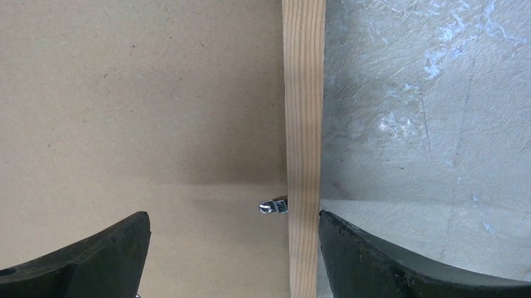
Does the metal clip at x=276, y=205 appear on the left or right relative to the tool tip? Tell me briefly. Right, I think.
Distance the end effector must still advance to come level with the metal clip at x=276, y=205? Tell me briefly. 1.7 cm along the approach axis.
